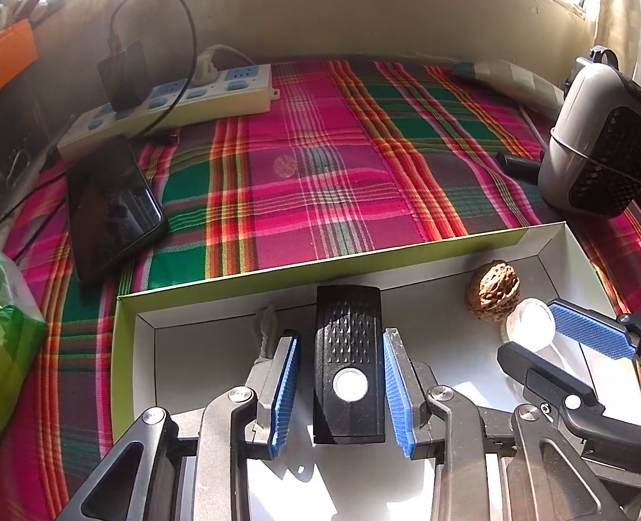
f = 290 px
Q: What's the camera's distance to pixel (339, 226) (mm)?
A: 170 millimetres
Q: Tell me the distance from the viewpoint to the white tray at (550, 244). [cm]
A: 14.4 centimetres
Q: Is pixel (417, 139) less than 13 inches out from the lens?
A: Yep
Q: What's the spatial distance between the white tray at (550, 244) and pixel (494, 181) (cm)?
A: 7.4 centimetres
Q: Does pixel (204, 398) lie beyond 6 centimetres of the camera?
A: Yep
